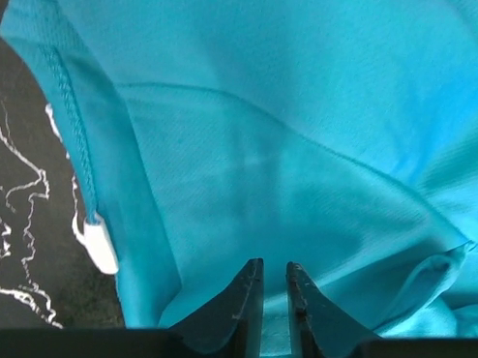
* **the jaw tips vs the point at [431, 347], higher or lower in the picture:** Higher.
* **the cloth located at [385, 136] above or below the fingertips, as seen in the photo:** Above.
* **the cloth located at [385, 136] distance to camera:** 5 in.
